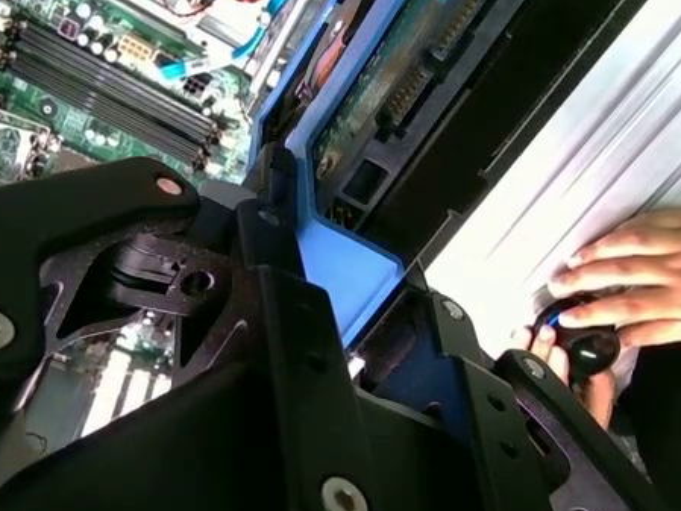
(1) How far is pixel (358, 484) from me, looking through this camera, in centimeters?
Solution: 6.8 centimeters
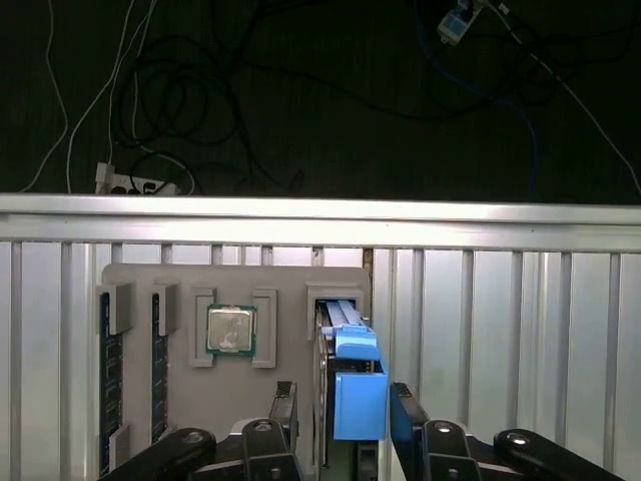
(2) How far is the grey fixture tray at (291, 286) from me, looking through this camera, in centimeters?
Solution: 30.5 centimeters
